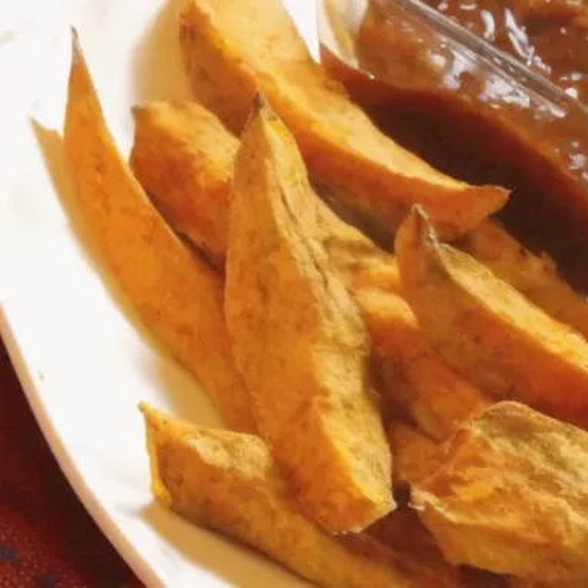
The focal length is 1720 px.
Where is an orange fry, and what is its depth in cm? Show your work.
Pixel: (302, 339)
Edge pixels: (259, 99), (351, 530)
Apparent size = sqrt((351 - 259)^2 + (530 - 99)^2) = 441 px
Physical size: about 8.0 cm
Distance = focal length * physical size / apparent size = 1720 * 8.0 / 441 = 31.2 cm
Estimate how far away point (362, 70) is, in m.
0.39
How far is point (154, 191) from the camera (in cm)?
35.1
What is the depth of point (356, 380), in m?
0.31
